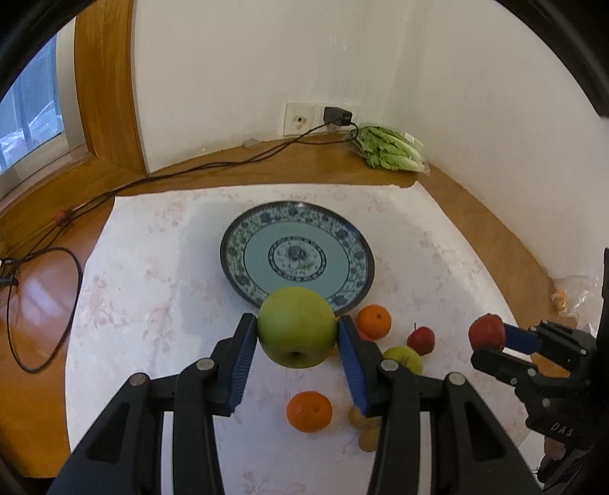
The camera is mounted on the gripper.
Cropping away the upper part of the picture bit by bit, which of the orange at pixel (309, 409) or the green apple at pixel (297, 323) is the last to remain? the orange
If a loop walks image rows from top to bottom, which of the green apple or the orange at pixel (309, 409) does it hit first? the green apple
